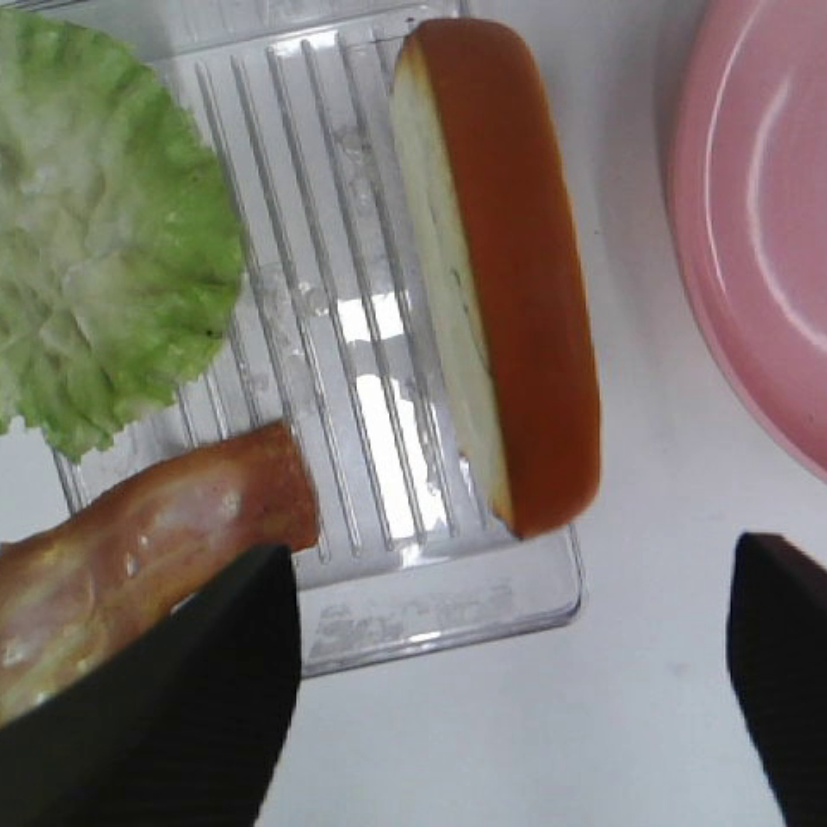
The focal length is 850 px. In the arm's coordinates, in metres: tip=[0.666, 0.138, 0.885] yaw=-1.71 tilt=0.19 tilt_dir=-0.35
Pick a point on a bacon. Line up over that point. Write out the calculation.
Bacon: at (66, 595)
Going straight down, the gripper lands at: (497, 515)
Offset right in the picture: about -0.105 m
Offset up in the picture: about -0.043 m
Picture right, in the arm's axes = (cos(yaw), sin(yaw)) = (cos(-1.71), sin(-1.71)) = (-0.139, -0.990)
Picture up, in the arm's axes = (-sin(yaw), cos(yaw)) = (0.990, -0.139)
Move = offset right * picture right + offset up * picture up = -0.105 * (-0.139, -0.990) + (-0.043) * (0.990, -0.139) = (-0.028, 0.110) m
Target = tip + move = (0.666, 0.138) + (-0.028, 0.110) = (0.638, 0.248) m
Distance to move = sqrt((-0.028)^2 + 0.110^2) = 0.114 m
Already lined up (within 0.02 m)? 0.114 >= 0.02, so no
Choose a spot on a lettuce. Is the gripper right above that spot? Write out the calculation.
Lettuce: at (104, 254)
Going straight down, the gripper lands at: (497, 515)
Offset right in the picture: about -0.109 m
Offset up in the picture: about 0.041 m
Picture right, in the arm's axes = (cos(yaw), sin(yaw)) = (cos(-1.71), sin(-1.71)) = (-0.139, -0.990)
Picture up, in the arm's axes = (-sin(yaw), cos(yaw)) = (0.990, -0.139)
Move = offset right * picture right + offset up * picture up = -0.109 * (-0.139, -0.990) + 0.041 * (0.990, -0.139) = (0.056, 0.102) m
Target = tip + move = (0.666, 0.138) + (0.056, 0.102) = (0.722, 0.240) m
Distance to move = sqrt(0.056^2 + 0.102^2) = 0.116 m
Lined up (within 0.02 m)? 0.116 >= 0.02, so no
